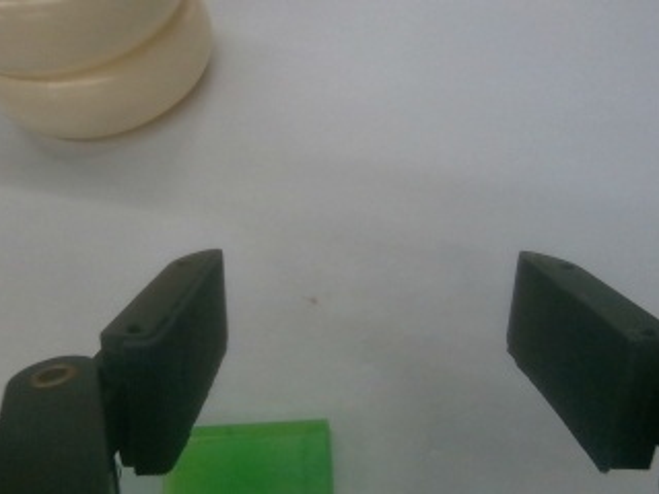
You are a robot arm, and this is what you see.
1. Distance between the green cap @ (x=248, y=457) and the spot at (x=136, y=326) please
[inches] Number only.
2.6
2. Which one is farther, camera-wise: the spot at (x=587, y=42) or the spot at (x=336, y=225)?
spot at (x=587, y=42)
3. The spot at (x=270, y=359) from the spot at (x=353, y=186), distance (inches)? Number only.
2.9
